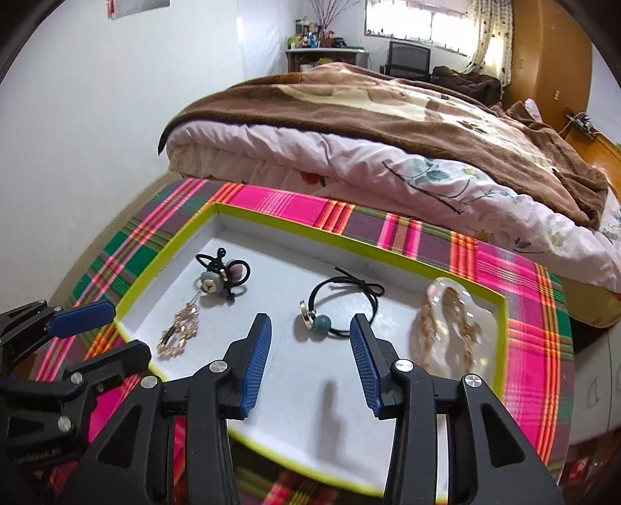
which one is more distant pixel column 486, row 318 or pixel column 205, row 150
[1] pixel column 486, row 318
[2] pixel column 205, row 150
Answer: [2] pixel column 205, row 150
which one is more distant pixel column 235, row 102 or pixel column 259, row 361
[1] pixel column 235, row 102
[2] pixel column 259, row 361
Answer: [1] pixel column 235, row 102
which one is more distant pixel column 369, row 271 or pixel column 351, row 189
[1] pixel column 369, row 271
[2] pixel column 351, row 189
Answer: [2] pixel column 351, row 189
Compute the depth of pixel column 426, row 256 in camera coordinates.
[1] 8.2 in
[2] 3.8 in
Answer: [1] 8.2 in
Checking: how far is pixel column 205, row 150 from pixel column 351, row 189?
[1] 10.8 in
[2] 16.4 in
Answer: [2] 16.4 in
